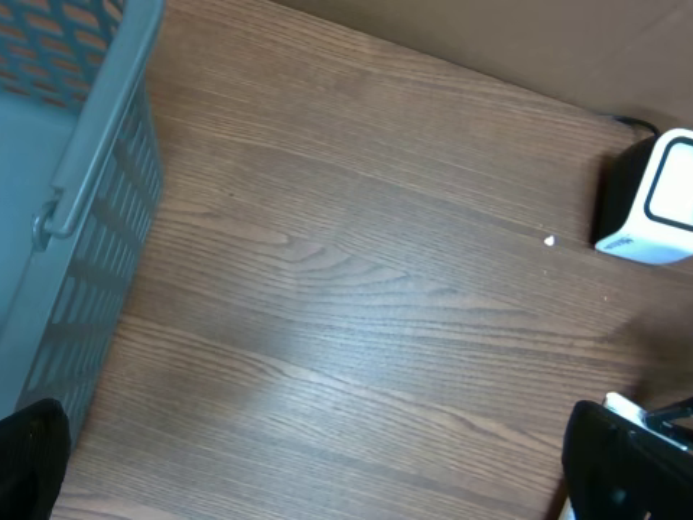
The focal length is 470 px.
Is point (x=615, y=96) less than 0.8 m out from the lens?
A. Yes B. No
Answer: A
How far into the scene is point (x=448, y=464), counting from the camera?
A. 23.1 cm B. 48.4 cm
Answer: B
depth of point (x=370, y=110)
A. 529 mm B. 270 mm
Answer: A
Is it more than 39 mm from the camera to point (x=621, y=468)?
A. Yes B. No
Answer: A
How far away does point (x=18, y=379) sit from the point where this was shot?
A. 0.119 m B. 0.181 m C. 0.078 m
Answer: B
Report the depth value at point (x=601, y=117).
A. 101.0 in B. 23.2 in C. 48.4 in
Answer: B
